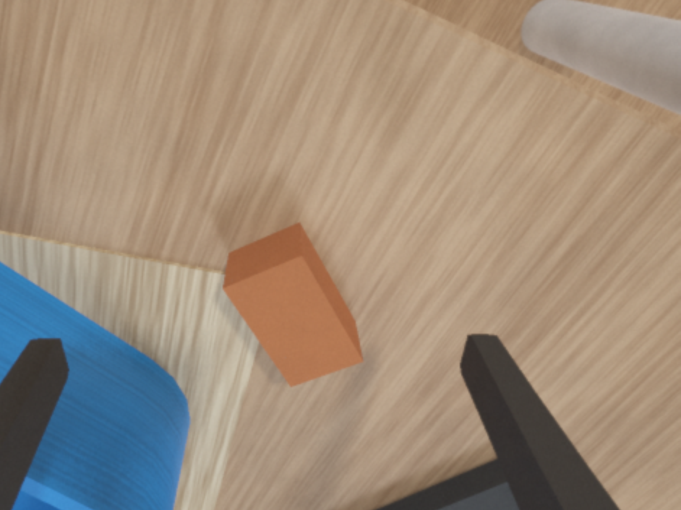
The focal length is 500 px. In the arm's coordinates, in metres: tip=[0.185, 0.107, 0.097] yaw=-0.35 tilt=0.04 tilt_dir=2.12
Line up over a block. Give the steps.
Block: pixel (292, 305)
Spot straight below the gripper: (269, 278)
Error right in the picture ≈ 0.008 m
Error up in the picture ≈ -0.011 m
Picture right, in the arm's axes = (cos(yaw), sin(yaw)) = (cos(-0.35), sin(-0.35)) = (0.939, -0.343)
Picture up, in the arm's axes = (-sin(yaw), cos(yaw)) = (0.343, 0.939)
Move = error right × picture right + error up × picture up = 0.008 × (0.939, -0.343) + (-0.011) × (0.343, 0.939) = (0.004, -0.013) m
New position = tip + move = (0.185, 0.107) + (0.004, -0.013) = (0.189, 0.094) m
Distance to move = √(0.004² + (-0.013)²) = 0.014 m
Already lined up (within 0.02 m)? 0.014 < 0.02, so yes
